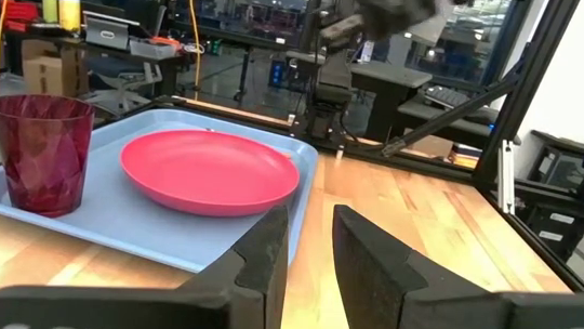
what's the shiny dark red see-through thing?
it's a cup.

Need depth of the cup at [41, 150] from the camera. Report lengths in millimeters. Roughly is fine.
~333 millimetres.

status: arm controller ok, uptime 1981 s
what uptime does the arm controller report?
the arm controller reports an uptime of 1981 s.

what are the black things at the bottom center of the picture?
the gripper's fingers

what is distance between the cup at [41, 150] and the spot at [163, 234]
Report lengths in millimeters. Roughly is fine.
~150 millimetres.

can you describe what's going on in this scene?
a black gripper is over a light wooden table that has a few pieces of tableware on it. behind the table there's a cluttered workspace with desks, equipment and big windows.

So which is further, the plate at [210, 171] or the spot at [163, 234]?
The plate at [210, 171].

